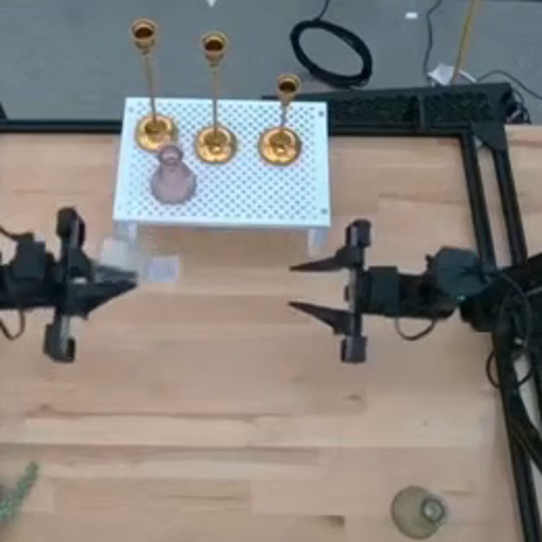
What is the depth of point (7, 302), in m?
0.770
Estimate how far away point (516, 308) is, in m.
0.827
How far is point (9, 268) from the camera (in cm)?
77.6
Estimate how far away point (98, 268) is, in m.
0.772
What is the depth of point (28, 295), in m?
0.740
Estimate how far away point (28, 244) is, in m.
0.722
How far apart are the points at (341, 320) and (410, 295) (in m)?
0.094
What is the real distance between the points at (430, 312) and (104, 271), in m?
0.411
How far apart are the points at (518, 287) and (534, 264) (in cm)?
3.4
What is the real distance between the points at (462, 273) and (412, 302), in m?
0.084
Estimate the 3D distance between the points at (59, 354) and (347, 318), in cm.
34.5
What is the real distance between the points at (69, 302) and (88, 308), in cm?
4.7
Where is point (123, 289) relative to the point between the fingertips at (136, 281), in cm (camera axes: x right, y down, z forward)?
-1.4, 0.9, -0.5
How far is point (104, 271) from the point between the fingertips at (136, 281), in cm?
3.8
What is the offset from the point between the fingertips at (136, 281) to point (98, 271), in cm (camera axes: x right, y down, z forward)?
-4.3, -1.2, -0.2
